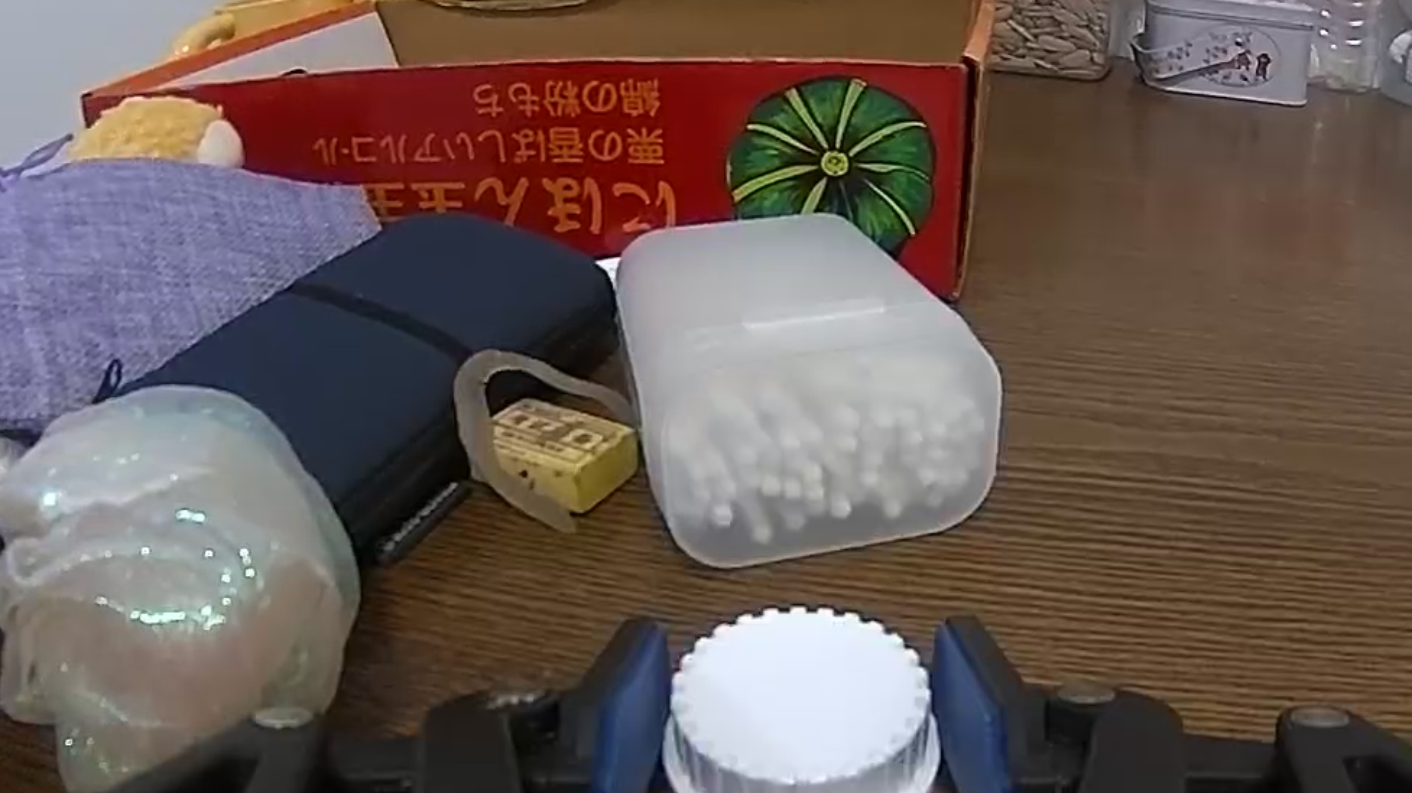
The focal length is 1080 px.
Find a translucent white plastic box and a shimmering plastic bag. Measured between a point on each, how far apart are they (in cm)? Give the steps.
Translucent white plastic box: pixel (818, 406), depth ≈ 19.0 cm
Shimmering plastic bag: pixel (177, 577), depth ≈ 12.2 cm
Difference across the image ≈ 8.7 cm
Depth difference = 19.0 − 12.2 = 6.8 cm
Straight-line distance = √(difference across the image² + depth difference²) = √(8.7² + 6.8²) = 11.0 cm
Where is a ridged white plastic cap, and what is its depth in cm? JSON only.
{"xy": [802, 753], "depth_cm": 12.5}
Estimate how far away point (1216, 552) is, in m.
0.202
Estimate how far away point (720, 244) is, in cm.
23.7
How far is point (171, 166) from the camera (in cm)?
25.8
